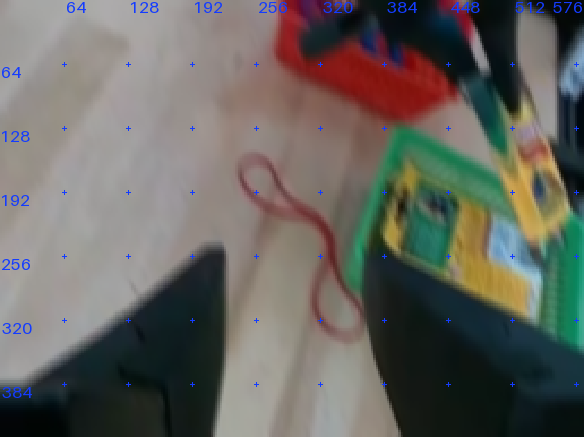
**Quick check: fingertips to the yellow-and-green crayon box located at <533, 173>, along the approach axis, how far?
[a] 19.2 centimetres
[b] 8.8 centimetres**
a

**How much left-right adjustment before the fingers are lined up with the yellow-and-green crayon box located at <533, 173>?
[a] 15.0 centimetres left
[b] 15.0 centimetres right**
b

